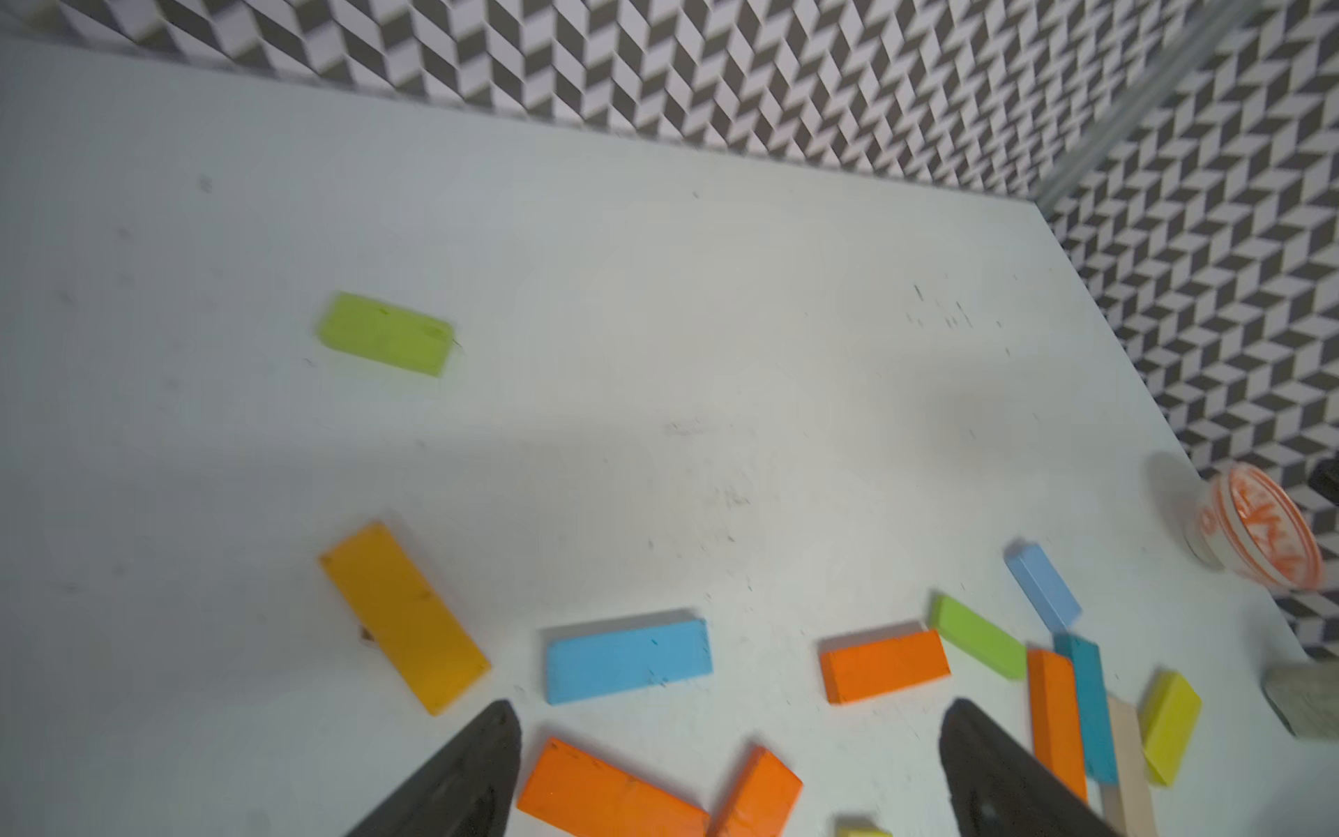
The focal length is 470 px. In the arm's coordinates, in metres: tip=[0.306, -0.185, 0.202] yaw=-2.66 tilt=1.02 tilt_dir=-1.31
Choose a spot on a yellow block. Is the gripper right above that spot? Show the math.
Yellow block: at (439, 660)
Spot straight below the gripper: (596, 722)
Offset right in the image ≈ -0.079 m
Offset up in the image ≈ 0.024 m
Image right, in the arm's axes = (cos(yaw), sin(yaw)) = (cos(-2.66), sin(-2.66)) = (-0.886, -0.463)
Image up, in the arm's axes = (-sin(yaw), cos(yaw)) = (0.463, -0.886)
Move = offset right × image right + offset up × image up = -0.079 × (-0.886, -0.463) + 0.024 × (0.463, -0.886) = (0.081, 0.015) m
Goal = tip + move = (0.306, -0.185) + (0.081, 0.015) = (0.387, -0.170) m
Length of the move = √(0.081² + 0.015²) = 0.082 m
Lined up (within 0.02 m)? 0.082 ≥ 0.02, so no
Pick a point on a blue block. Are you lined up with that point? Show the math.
Blue block: at (602, 664)
Spot straight below the gripper: (596, 722)
Offset right in the image ≈ -0.001 m
Offset up in the image ≈ 0.024 m
Image right, in the arm's axes = (cos(yaw), sin(yaw)) = (cos(-2.66), sin(-2.66)) = (-0.886, -0.463)
Image up, in the arm's axes = (-sin(yaw), cos(yaw)) = (0.463, -0.886)
Move = offset right × image right + offset up × image up = -0.001 × (-0.886, -0.463) + 0.024 × (0.463, -0.886) = (0.012, -0.021) m
Goal = tip + move = (0.306, -0.185) + (0.012, -0.021) = (0.318, -0.206) m
Length of the move = √(0.012² + (-0.021)²) = 0.024 m
Lined up (within 0.02 m)? 0.024 ≥ 0.02, so no
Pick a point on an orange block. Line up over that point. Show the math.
Orange block: at (881, 667)
Spot straight below the gripper: (596, 722)
Offset right in the image ≈ 0.175 m
Offset up in the image ≈ 0.029 m
Image right, in the arm's axes = (cos(yaw), sin(yaw)) = (cos(-2.66), sin(-2.66)) = (-0.886, -0.463)
Image up, in the arm's axes = (-sin(yaw), cos(yaw)) = (0.463, -0.886)
Move = offset right × image right + offset up × image up = 0.175 × (-0.886, -0.463) + 0.029 × (0.463, -0.886) = (-0.142, -0.107) m
Goal = tip + move = (0.306, -0.185) + (-0.142, -0.107) = (0.164, -0.292) m
Length of the move = √((-0.142)² + (-0.107)²) = 0.178 m
Lined up to begin with (within 0.02 m)? 0.178 ≥ 0.02, so no
